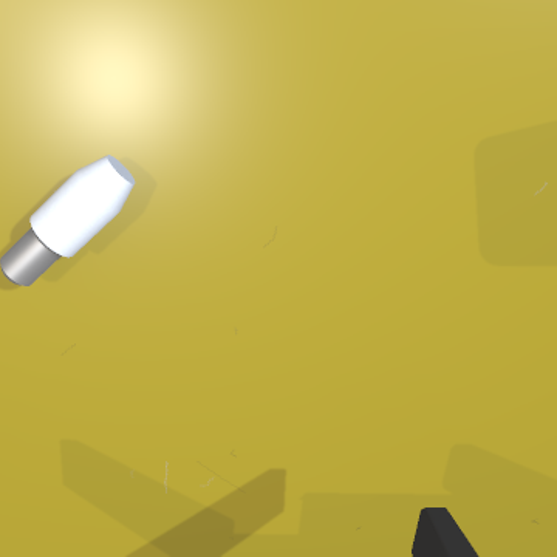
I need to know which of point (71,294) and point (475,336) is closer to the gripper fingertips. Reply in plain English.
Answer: Point (71,294) is the nearer one.
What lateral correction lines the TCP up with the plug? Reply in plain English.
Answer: From here, 0.023 meters to the left.
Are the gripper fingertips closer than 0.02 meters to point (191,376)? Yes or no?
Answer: no
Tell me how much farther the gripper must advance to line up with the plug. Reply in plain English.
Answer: 0.026 meters forward.
